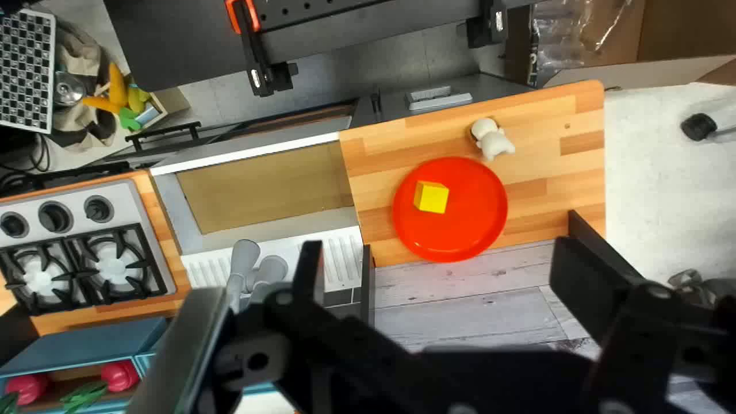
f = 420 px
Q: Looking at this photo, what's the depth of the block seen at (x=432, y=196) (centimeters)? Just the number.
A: 67.0
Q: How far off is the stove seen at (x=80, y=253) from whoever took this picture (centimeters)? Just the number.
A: 75.4
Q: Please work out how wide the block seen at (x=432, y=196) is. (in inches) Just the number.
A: 2.1
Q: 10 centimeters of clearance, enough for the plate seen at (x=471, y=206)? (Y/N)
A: N
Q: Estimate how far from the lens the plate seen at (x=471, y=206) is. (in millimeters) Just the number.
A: 697
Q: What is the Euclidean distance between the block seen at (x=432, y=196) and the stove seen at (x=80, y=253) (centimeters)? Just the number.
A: 62.9
